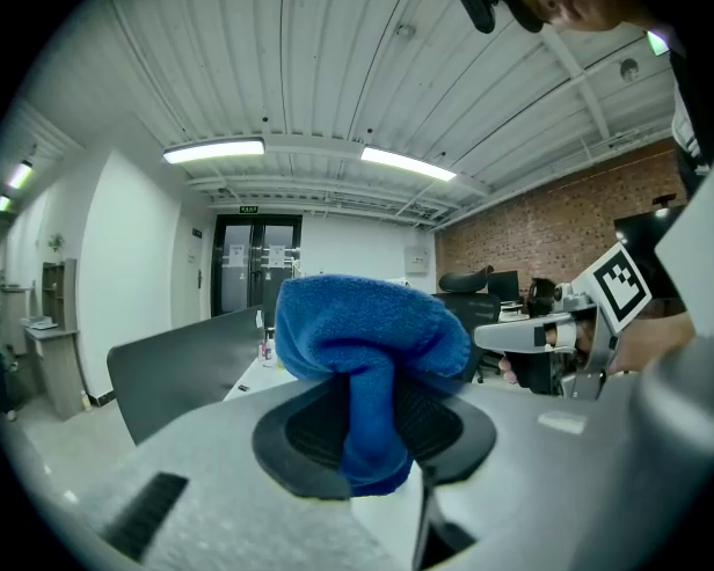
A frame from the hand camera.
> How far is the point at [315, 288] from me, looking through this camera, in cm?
Roughly 8 cm.
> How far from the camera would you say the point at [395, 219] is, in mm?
The depth is 3585 mm.
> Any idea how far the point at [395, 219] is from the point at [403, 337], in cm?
The distance is about 388 cm.
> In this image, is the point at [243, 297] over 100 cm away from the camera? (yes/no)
yes
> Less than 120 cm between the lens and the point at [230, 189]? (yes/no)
no
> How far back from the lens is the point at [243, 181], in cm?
It's roughly 223 cm from the lens.
